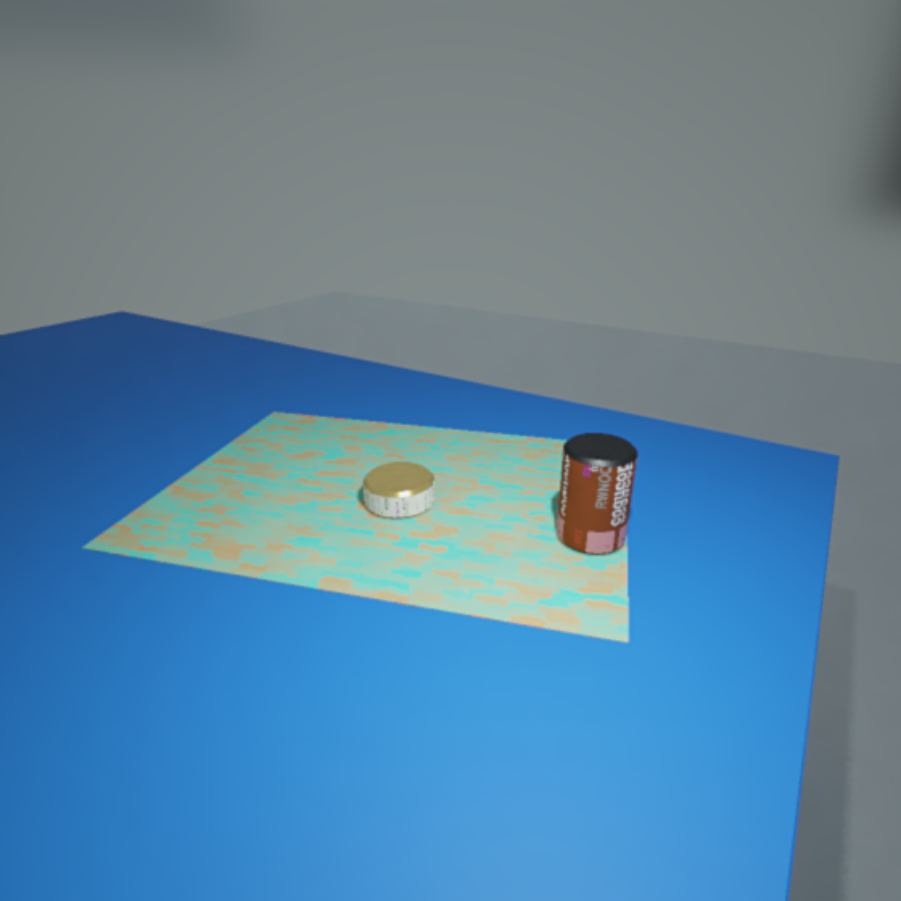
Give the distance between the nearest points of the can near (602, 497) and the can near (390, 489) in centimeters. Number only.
14.9
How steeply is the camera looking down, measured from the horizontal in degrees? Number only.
26
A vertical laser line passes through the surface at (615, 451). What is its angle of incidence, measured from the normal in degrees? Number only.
1
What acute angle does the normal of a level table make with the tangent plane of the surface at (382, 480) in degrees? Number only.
90
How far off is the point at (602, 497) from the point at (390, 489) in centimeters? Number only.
23.7
